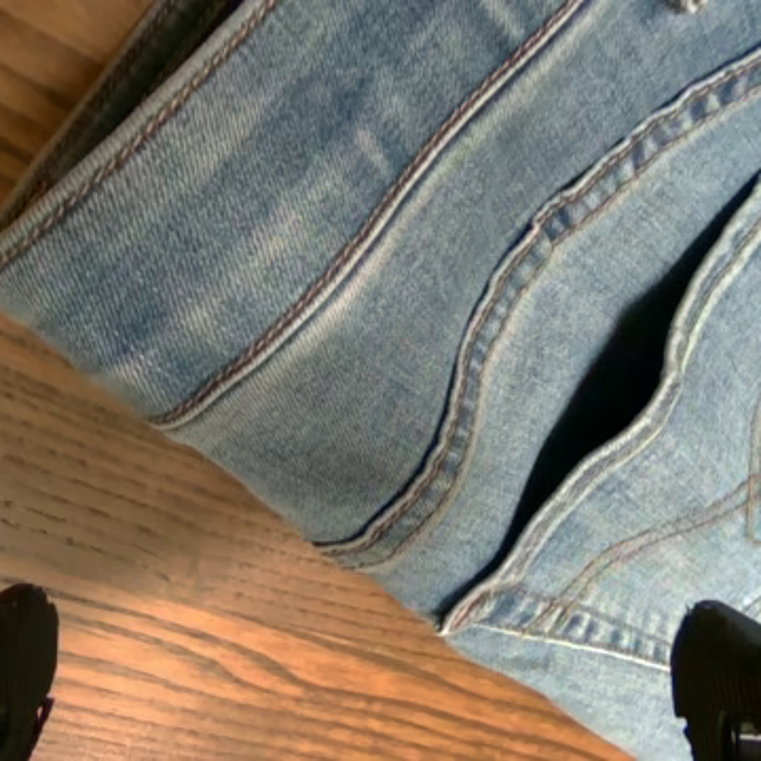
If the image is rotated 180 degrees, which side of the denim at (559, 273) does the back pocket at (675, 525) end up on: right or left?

Left.

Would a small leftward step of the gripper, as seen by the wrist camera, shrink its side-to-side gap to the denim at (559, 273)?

No.

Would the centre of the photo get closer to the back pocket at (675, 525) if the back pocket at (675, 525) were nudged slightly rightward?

No.

